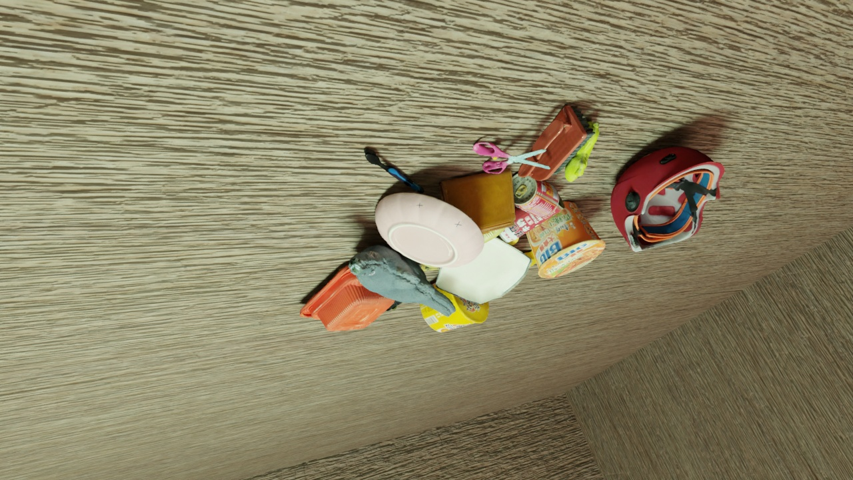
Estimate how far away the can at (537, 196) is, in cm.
111.4
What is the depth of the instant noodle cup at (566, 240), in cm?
129.1
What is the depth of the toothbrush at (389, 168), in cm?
95.0
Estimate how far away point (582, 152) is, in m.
1.005
